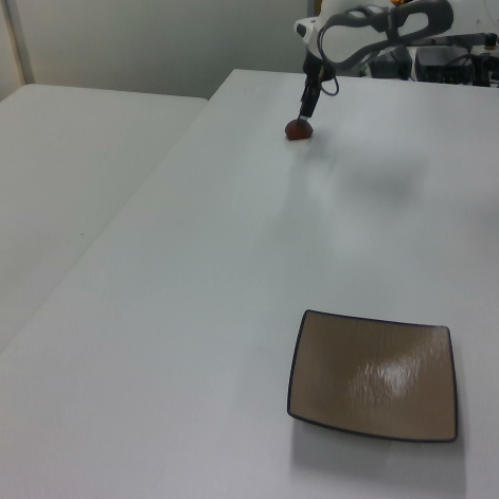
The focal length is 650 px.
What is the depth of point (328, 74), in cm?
139.0
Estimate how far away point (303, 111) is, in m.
1.43
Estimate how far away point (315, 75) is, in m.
1.40
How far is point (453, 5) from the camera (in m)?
1.06
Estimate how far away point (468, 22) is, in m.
1.06
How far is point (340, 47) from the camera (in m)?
1.19
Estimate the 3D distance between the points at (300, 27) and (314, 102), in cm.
16.1
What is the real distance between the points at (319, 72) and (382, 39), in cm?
25.2
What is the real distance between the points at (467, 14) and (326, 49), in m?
0.26
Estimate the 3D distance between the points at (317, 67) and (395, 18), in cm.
28.0
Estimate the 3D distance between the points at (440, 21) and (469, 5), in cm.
4.9
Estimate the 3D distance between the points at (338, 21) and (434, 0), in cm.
18.2
